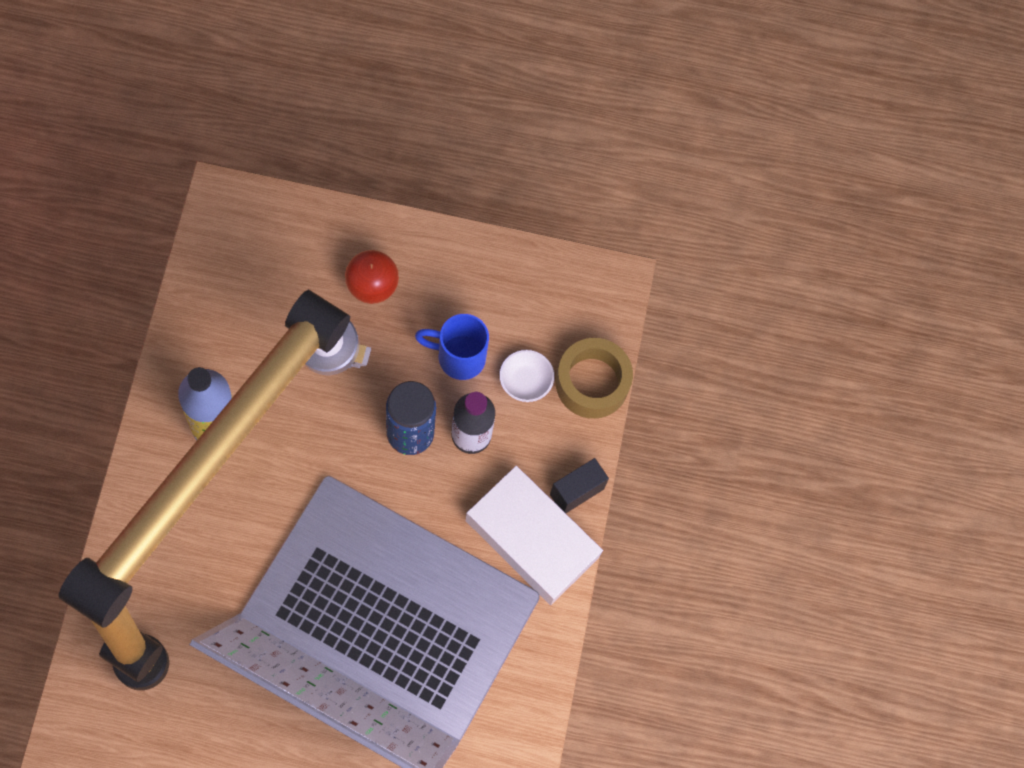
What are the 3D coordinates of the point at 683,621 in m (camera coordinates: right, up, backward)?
(0.312, -0.432, -3.107)

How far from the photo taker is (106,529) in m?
2.395

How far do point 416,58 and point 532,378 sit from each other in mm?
1151

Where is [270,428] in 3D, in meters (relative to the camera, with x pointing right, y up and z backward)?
(-0.347, -0.064, -2.456)

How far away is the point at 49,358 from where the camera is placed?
3.185 meters

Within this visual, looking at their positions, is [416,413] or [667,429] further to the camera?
[667,429]

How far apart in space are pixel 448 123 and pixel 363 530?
122.2 cm

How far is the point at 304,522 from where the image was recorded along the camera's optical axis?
7.887 ft

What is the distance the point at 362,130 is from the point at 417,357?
0.995 m

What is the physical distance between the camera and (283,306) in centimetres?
251.5

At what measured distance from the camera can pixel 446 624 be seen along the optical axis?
7.778 feet

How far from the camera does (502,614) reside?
2381 millimetres

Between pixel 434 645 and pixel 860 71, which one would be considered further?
pixel 860 71

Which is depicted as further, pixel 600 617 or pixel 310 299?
pixel 600 617

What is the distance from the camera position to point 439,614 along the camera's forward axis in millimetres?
2376

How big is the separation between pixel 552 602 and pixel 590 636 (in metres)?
0.725

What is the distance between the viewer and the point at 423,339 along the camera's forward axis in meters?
2.473
